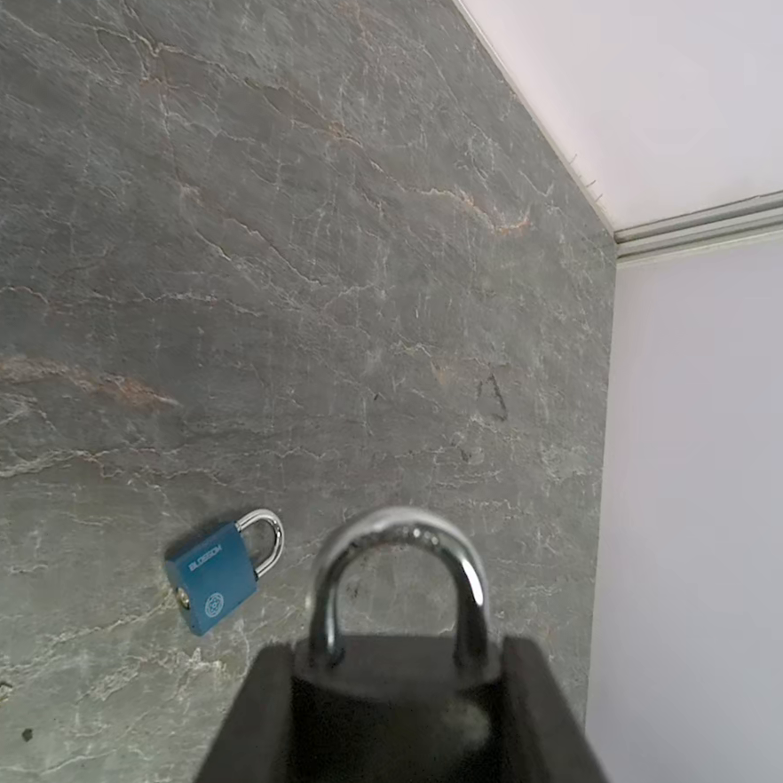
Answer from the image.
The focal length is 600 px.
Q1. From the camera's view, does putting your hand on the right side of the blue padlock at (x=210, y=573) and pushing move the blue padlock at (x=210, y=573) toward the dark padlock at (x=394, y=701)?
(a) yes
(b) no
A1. b

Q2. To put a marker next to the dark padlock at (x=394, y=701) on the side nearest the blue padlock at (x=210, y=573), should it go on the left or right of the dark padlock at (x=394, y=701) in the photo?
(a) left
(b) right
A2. a

